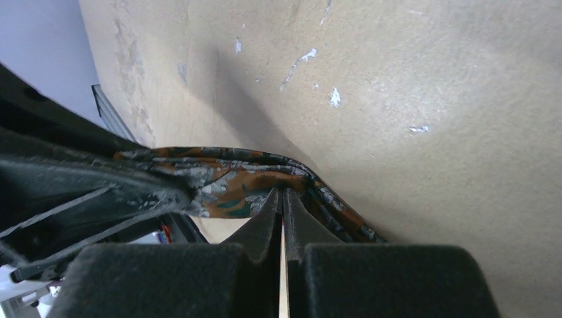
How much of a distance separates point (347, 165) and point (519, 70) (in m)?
0.07

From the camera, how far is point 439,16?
0.08 meters

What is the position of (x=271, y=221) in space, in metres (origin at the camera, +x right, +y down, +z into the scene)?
(-0.005, 0.019, 0.097)

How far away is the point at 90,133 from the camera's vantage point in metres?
0.14

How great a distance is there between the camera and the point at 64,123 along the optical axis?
131 mm

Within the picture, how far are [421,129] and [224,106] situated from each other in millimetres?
130

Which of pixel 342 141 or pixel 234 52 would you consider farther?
pixel 234 52

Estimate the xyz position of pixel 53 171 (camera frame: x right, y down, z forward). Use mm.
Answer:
(-95, 3, 116)

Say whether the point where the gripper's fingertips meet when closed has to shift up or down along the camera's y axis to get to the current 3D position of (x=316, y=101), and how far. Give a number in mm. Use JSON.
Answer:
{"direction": "up", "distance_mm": 43}

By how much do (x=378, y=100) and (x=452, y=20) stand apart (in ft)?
0.11

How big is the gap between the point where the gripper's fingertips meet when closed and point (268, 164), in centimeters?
1.7

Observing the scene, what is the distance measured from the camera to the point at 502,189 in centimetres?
8.3

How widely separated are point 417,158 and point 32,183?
6.13 inches

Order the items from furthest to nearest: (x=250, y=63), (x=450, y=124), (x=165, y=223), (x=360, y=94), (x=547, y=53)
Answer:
(x=165, y=223) → (x=250, y=63) → (x=360, y=94) → (x=450, y=124) → (x=547, y=53)

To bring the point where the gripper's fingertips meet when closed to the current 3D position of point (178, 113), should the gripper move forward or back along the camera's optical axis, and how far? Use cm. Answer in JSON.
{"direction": "forward", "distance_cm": 10.8}

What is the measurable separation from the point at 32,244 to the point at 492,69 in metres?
0.19

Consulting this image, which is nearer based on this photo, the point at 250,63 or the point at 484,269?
the point at 484,269

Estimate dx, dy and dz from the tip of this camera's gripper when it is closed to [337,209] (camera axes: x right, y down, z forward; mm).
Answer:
(25, 6, -17)

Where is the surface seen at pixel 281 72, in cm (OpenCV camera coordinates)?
(-0.2, -4.4, 13.8)

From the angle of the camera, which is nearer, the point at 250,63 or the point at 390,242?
the point at 390,242

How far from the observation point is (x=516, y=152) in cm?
7.8

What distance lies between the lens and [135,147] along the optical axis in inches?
5.73

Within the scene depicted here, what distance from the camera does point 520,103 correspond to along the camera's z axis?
0.241 ft

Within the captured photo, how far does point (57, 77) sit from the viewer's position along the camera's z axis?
1.548 feet

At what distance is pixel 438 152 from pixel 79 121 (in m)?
0.16

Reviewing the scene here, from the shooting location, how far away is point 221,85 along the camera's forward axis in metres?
0.18

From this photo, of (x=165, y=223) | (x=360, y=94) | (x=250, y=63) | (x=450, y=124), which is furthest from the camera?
(x=165, y=223)
